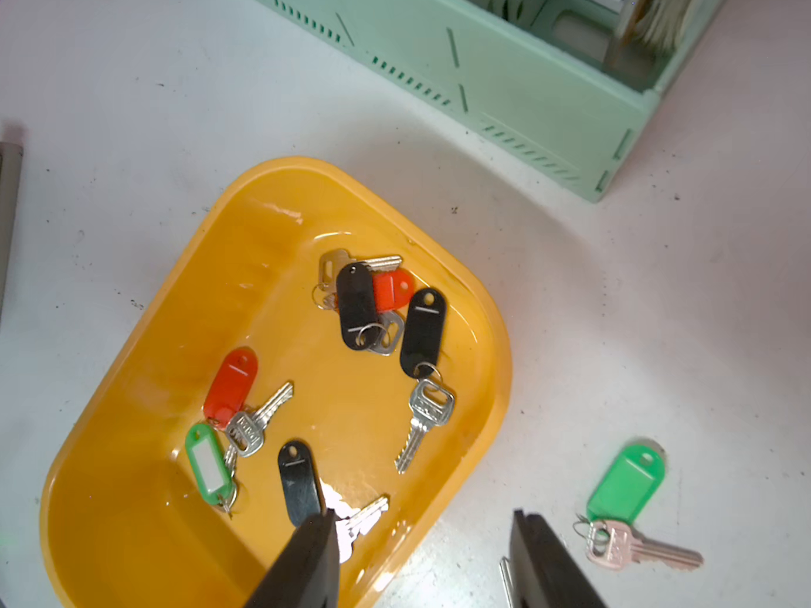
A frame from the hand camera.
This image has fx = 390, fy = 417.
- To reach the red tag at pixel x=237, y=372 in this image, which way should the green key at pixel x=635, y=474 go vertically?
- Up
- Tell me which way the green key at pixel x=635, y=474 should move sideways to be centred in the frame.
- Left
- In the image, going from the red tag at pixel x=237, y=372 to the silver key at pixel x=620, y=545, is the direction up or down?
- Down
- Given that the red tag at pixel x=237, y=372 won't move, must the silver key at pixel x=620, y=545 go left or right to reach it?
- Left
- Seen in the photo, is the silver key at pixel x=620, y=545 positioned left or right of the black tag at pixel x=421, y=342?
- Right
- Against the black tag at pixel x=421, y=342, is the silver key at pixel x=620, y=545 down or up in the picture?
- Down
